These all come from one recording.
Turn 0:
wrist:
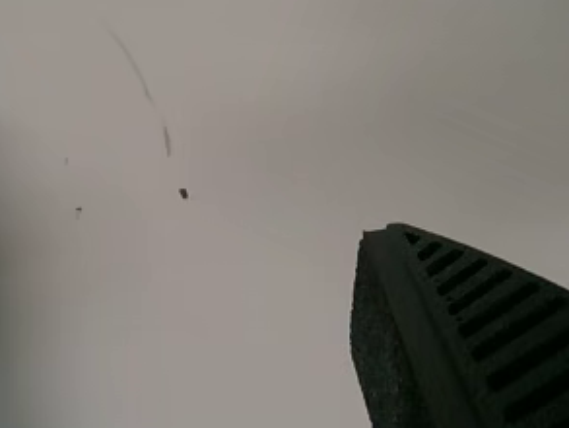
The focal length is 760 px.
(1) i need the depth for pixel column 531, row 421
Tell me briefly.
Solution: Its depth is about 3 in.
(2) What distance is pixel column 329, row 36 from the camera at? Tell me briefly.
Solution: Maybe 18 in.
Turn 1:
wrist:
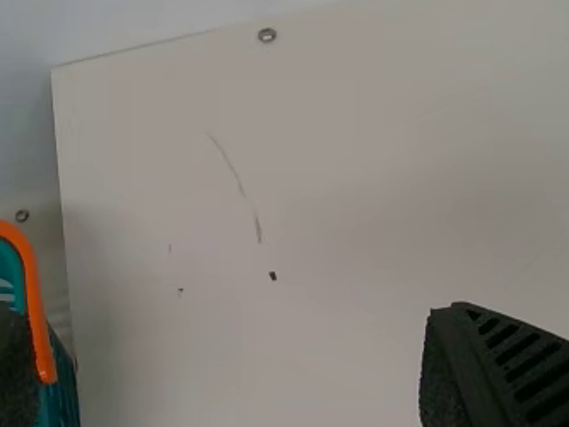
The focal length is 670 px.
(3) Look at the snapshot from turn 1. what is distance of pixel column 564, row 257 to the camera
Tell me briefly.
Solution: About 16 in from the camera.
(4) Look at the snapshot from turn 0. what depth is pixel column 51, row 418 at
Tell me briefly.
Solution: Approximately 14 in.
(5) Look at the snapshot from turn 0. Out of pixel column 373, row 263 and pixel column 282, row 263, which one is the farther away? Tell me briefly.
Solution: It's pixel column 282, row 263.
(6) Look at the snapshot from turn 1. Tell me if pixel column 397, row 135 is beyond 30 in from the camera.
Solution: no
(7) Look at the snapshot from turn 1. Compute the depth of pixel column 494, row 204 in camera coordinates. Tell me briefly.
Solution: It's 17 in away.
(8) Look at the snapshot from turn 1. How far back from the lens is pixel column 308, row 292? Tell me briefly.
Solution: It's roughly 16 in from the lens.
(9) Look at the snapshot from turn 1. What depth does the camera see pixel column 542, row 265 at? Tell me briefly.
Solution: Roughly 16 in from the viewpoint.
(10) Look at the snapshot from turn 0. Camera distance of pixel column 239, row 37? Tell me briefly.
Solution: The camera is 18 in from pixel column 239, row 37.
